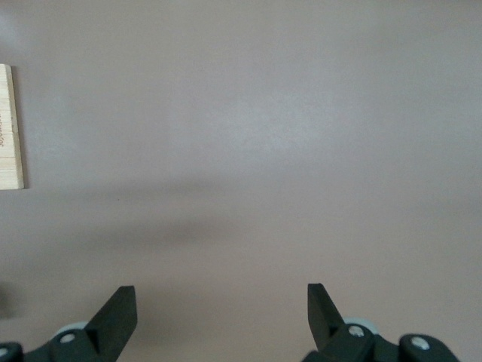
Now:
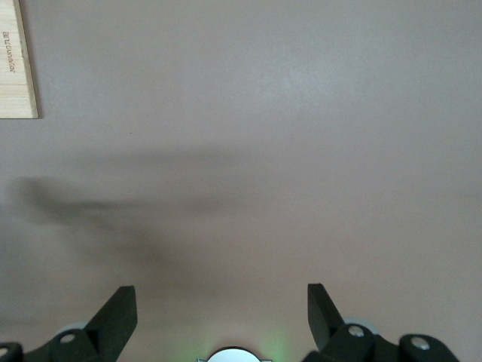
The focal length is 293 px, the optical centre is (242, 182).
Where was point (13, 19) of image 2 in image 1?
[6, 98]
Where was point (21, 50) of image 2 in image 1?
[11, 126]
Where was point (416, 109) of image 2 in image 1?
[387, 167]
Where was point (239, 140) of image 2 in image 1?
[225, 202]
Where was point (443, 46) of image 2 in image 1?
[403, 112]
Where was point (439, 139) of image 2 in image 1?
[410, 192]
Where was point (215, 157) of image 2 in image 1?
[202, 220]
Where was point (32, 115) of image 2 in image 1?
[17, 186]
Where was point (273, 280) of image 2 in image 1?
[265, 340]
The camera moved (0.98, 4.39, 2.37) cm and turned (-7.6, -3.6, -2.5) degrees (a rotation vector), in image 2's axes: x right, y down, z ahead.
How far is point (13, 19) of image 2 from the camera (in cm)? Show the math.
Same point in image 1: (6, 98)
Lens distortion: small
Corrected for the turn = (6, 98) rotated by (7.6, 3.6, 2.5) degrees = (29, 49)
Parallax in y = 49 - 19 = 30 px
Pixels from centre = 49 - 182 = -133 px
Depth = (focal length * move down - pixels from centre * move ahead) / parallax = (293 * 4.39 - (-133) * 2.37) / 30 = (1286.27 - (-315.21)) / 30 = 1601.48 / 30 = 53.4 cm
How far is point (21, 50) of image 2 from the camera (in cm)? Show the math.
Same point in image 1: (11, 126)
Lens distortion: small
Corrected for the turn = (11, 126) rotated by (7.6, 3.6, 2.5) degrees = (35, 78)
Parallax in y = 78 - 50 = 28 px
Pixels from centre = 78 - 182 = -104 px
Depth = (focal length * move down - pixels from centre * move ahead) / parallax = (293 * 4.39 - (-104) * 2.37) / 28 = (1286.27 - (-246.48)) / 28 = 1532.75 / 28 = 54.7 cm
